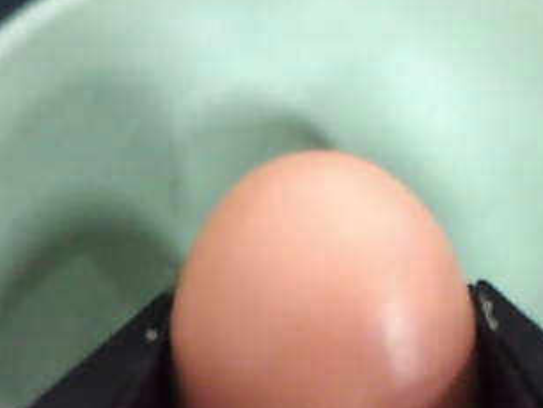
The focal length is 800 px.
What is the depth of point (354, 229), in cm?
10.3
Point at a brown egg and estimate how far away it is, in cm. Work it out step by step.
Position in the image: (323, 332)
Edge pixels: (173, 347), (472, 347)
Apparent size = 472 − 173 = 299 px
Actual size ≈ 3.8 cm
Distance = focal length × actual size / apparent size = 800 × 3.8 / 299 = 10.2 cm
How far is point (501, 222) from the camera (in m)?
0.16
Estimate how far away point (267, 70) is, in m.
0.14
